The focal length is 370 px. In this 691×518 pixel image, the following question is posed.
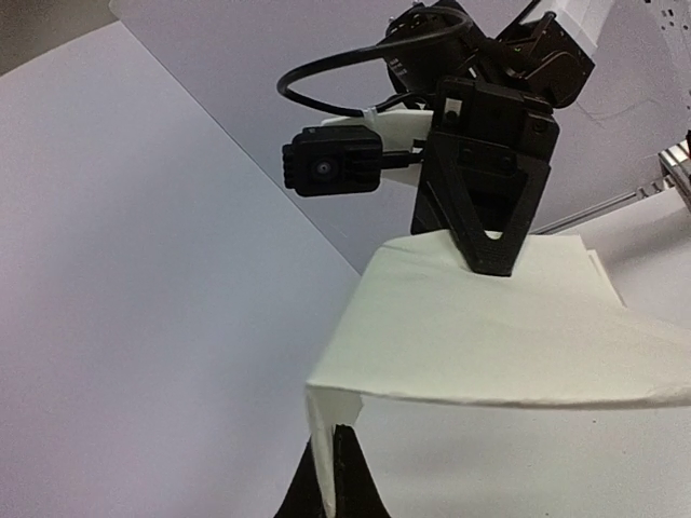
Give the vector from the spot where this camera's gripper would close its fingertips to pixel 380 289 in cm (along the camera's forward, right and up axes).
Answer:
(3.7, 1.6, 4.0)

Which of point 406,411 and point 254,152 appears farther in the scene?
point 254,152

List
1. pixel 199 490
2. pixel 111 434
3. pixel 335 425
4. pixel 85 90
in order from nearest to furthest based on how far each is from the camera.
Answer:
pixel 335 425 → pixel 111 434 → pixel 199 490 → pixel 85 90

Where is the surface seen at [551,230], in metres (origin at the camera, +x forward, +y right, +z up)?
(0.653, 0.433, 0.046)

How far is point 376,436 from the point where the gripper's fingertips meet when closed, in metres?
0.551

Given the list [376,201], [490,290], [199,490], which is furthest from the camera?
[376,201]

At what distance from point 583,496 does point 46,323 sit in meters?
0.713

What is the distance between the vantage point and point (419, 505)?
0.420 metres

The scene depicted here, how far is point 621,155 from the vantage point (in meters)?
0.523

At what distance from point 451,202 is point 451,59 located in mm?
124

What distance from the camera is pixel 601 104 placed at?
0.482m

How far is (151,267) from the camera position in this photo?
21.70 inches

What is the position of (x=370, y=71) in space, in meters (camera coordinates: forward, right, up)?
(0.588, 0.062, 0.316)

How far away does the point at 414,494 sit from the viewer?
44.0cm

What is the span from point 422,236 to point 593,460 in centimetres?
38.9

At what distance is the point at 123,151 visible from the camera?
0.568 meters

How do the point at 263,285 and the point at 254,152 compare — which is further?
the point at 254,152

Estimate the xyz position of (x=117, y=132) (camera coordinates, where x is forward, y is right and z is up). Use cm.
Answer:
(56.5, -39.7, 22.0)

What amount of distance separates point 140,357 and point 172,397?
0.257 feet

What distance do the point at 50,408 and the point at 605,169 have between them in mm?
984

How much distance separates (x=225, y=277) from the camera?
648 millimetres

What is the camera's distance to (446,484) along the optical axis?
422 mm

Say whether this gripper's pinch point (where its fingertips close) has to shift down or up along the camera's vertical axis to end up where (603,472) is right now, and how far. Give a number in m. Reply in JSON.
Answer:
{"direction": "down", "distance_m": 0.194}

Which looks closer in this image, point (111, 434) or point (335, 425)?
point (335, 425)

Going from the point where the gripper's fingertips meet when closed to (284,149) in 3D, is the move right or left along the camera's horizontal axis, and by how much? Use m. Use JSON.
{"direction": "left", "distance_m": 0.027}

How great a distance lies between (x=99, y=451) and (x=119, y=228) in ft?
1.137

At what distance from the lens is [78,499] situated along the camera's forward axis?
337mm
